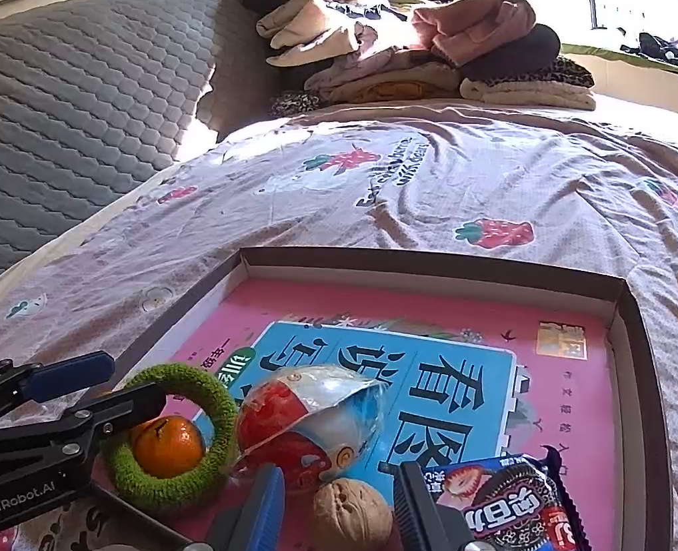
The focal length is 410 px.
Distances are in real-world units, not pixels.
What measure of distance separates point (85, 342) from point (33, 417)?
0.09m

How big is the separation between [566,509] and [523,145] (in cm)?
56.2

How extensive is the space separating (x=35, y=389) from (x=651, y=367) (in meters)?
0.32

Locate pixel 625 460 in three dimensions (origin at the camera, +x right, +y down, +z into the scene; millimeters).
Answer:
(134, 77, 141)

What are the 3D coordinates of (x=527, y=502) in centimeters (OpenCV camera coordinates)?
(6.7, 7.6, 11.6)

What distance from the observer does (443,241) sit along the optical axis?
35.9 centimetres

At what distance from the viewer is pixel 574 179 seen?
16.75 inches

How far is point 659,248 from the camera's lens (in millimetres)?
297

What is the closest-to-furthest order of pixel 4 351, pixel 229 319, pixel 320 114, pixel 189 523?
pixel 189 523 → pixel 229 319 → pixel 4 351 → pixel 320 114

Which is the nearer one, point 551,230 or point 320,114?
point 551,230

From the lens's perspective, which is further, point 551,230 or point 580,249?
point 551,230

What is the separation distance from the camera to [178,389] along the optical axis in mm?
194

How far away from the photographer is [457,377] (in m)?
0.21

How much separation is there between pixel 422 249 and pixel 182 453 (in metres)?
0.26

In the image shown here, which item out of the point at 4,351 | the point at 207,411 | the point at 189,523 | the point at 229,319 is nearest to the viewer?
the point at 189,523

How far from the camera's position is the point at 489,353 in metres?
0.22

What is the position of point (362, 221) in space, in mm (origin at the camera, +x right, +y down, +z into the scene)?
(23, -55, 412)

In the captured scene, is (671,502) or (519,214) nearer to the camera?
(671,502)

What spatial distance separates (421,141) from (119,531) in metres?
0.62

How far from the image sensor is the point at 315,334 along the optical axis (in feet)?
0.89

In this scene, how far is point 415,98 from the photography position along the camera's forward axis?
3.675 feet

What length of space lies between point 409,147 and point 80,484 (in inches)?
23.30

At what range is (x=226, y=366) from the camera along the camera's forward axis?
0.847 ft
